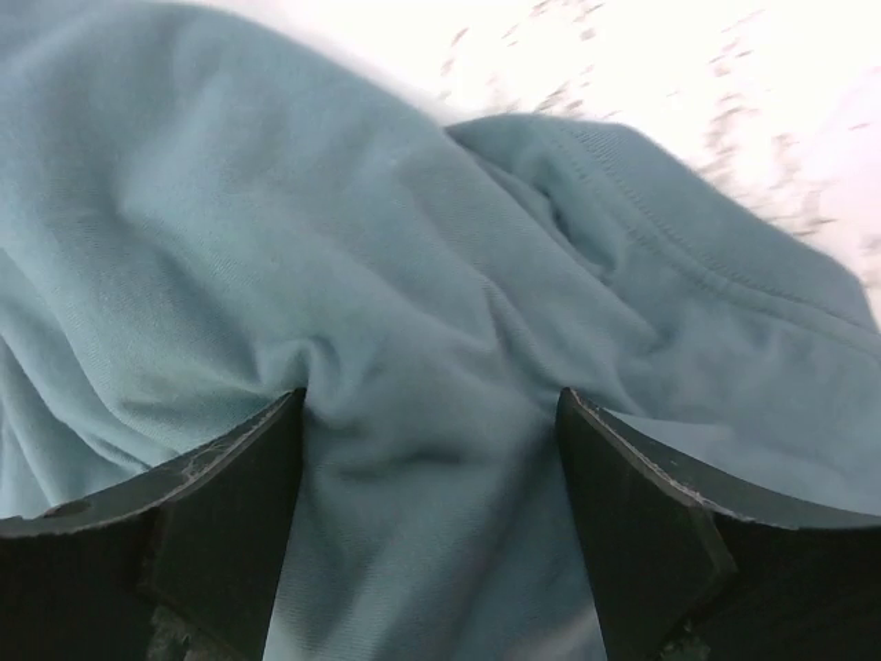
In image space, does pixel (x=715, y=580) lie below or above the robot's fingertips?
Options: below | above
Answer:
below
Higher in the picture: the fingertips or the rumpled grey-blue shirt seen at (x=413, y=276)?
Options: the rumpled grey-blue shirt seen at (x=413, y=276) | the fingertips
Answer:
the rumpled grey-blue shirt seen at (x=413, y=276)
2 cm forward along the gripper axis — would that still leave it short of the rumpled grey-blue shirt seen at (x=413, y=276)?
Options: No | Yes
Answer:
Yes
